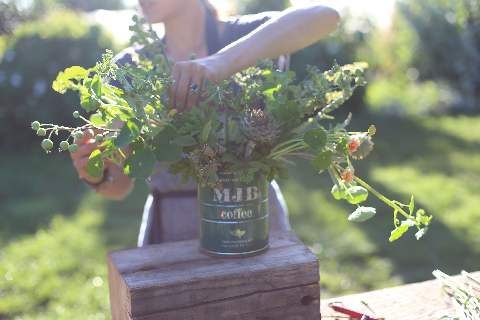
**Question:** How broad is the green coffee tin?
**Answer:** 13.1 centimeters.

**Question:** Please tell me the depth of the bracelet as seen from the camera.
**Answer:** 121.0 centimeters.

